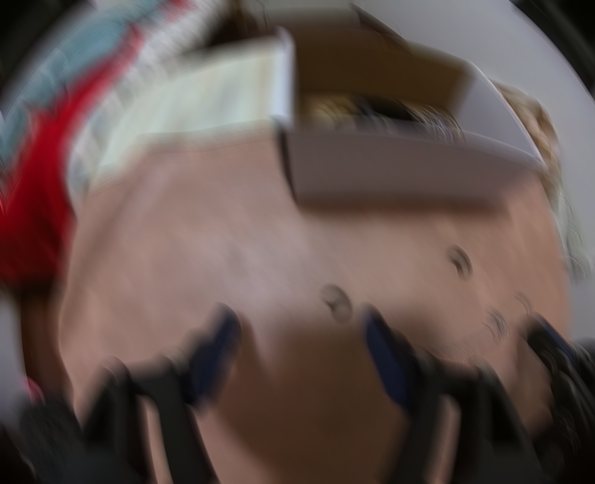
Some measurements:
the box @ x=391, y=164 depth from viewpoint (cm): 10.9
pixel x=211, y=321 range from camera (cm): 13.2
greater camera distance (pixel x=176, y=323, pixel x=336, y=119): pixel x=336, y=119
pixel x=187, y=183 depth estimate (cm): 16.0
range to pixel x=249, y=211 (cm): 15.1
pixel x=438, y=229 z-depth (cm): 14.2
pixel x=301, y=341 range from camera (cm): 12.7
